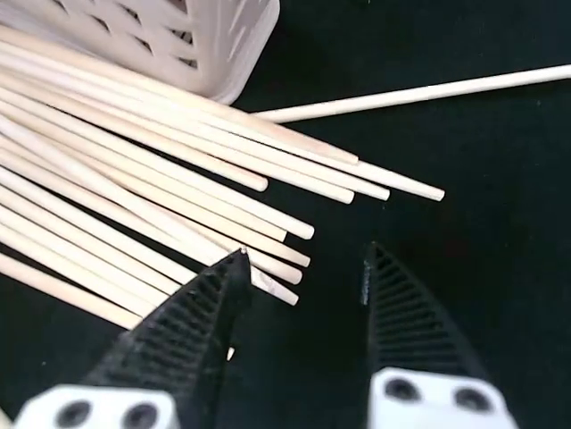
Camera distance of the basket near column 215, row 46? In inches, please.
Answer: roughly 5.1 in
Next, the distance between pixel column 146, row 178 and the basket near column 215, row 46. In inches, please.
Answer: roughly 2.2 in
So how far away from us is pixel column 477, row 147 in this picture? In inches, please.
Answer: roughly 6.8 in
